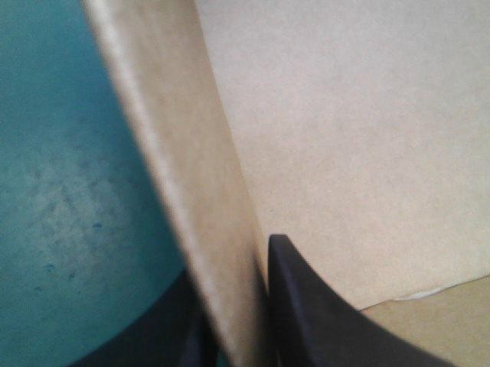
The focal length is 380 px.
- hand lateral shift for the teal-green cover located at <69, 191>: 7.8 cm to the left
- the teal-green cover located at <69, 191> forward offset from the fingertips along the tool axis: 5.5 cm
